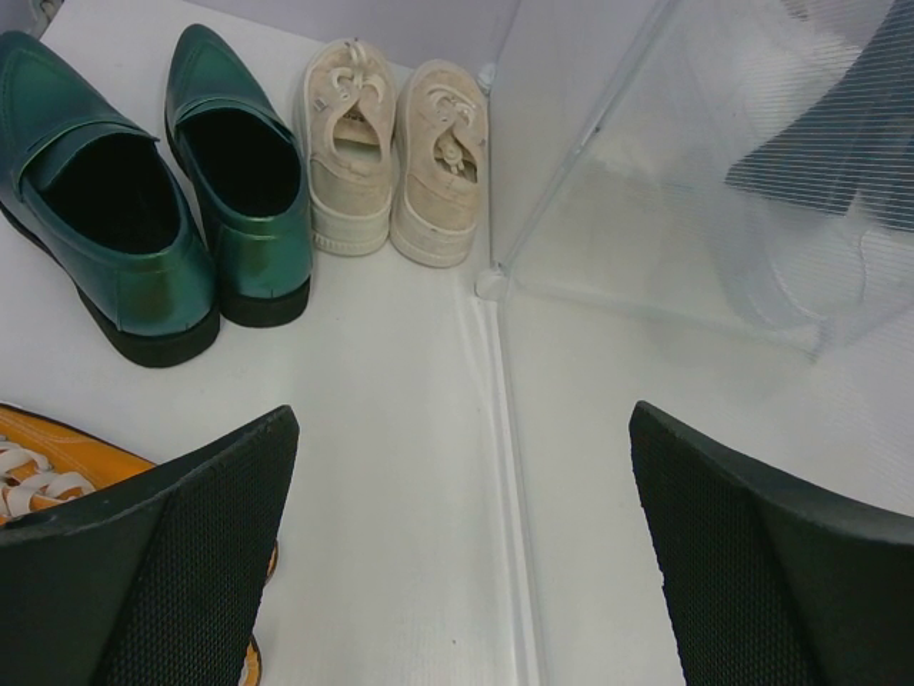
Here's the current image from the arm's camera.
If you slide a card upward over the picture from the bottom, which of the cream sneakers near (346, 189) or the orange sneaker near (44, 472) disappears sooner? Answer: The orange sneaker.
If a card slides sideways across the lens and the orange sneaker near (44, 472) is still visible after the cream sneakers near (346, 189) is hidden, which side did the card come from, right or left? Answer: Right.
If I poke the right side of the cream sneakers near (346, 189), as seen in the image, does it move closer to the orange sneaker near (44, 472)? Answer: Yes.
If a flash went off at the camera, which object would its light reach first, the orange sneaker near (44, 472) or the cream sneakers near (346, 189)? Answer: The orange sneaker.
